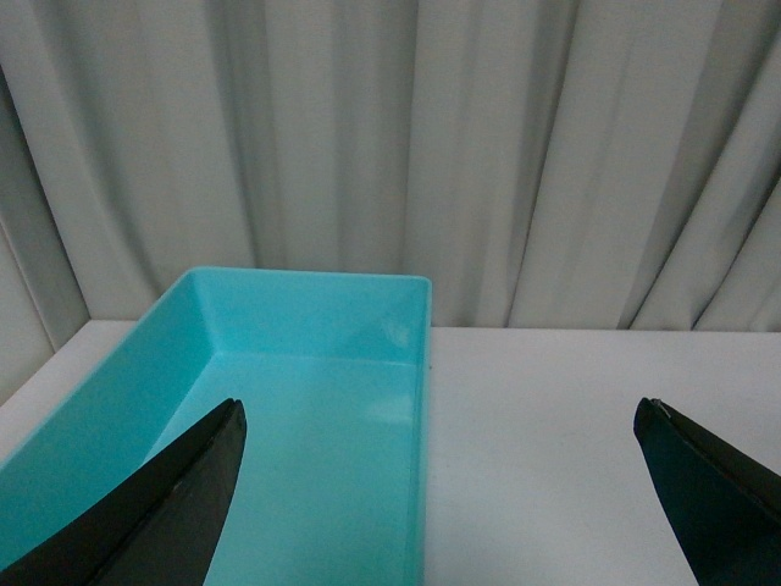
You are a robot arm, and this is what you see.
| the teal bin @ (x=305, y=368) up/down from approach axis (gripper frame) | 0.245 m down |
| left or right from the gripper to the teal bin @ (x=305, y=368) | left |
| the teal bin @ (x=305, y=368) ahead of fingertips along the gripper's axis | 0.326 m |
